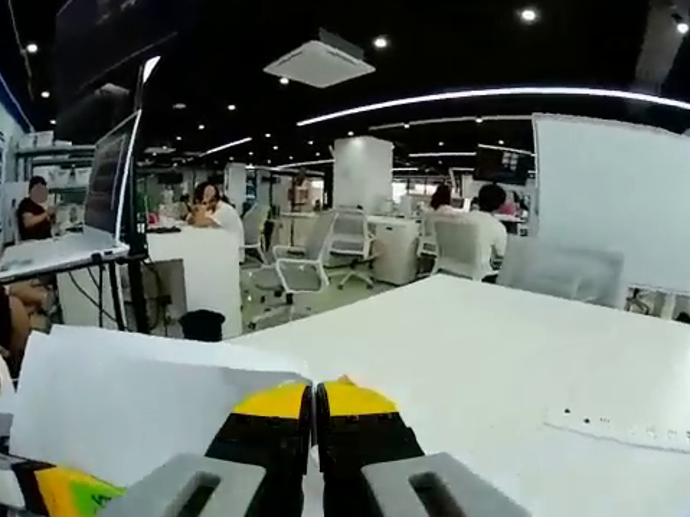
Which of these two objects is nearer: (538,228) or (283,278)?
(538,228)

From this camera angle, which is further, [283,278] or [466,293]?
[283,278]

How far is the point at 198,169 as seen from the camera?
5269 mm

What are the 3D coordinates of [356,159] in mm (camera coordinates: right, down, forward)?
(209, -1630, 4818)

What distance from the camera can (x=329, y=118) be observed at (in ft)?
15.316

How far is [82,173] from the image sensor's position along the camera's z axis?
10.265 ft

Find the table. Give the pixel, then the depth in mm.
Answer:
(500,344), 476 mm

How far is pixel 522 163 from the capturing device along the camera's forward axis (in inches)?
99.70

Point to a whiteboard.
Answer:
[615,200]

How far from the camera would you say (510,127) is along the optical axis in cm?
466.0

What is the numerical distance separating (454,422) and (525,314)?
44.2 centimetres

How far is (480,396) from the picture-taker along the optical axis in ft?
1.104

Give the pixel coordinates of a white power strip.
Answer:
(628, 431)

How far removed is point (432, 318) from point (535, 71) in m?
4.009

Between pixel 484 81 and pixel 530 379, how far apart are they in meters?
4.313

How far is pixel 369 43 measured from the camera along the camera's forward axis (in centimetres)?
283.4

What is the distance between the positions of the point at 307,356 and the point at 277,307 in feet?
7.030

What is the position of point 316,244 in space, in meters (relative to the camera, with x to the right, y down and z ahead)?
(-0.224, -0.112, 2.368)

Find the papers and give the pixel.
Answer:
(140, 402)

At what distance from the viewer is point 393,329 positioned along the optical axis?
554 millimetres

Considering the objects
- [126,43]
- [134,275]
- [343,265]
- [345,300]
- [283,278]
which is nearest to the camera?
[126,43]

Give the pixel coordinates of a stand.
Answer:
(120, 293)
